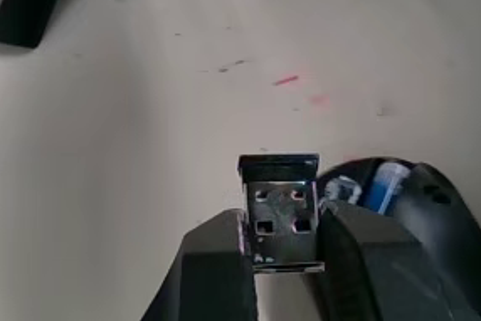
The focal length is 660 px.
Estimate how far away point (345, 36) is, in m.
0.31
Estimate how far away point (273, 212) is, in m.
0.10
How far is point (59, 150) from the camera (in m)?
0.31
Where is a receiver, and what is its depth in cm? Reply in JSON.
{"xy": [278, 212], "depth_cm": 10.3}
